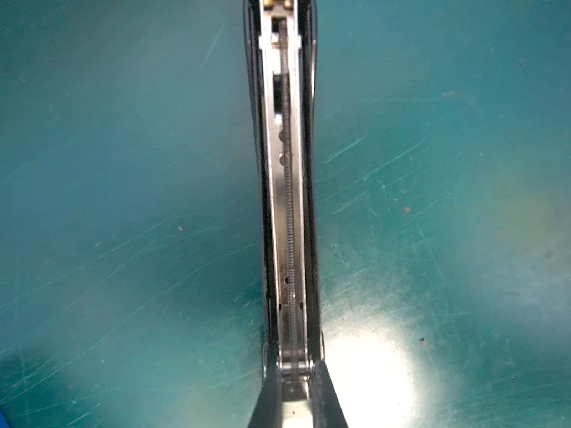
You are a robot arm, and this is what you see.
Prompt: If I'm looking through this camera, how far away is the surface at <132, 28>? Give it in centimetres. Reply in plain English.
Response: About 12.2 cm from the camera.

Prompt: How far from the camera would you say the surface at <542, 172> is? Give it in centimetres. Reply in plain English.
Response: Around 11.8 cm.

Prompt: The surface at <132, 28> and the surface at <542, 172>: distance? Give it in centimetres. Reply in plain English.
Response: That's roughly 21.3 cm.

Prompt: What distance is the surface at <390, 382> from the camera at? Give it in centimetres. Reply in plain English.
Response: About 12.4 cm from the camera.

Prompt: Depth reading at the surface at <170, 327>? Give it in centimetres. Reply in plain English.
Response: Roughly 12.7 cm.

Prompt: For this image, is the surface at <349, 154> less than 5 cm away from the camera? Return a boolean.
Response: False

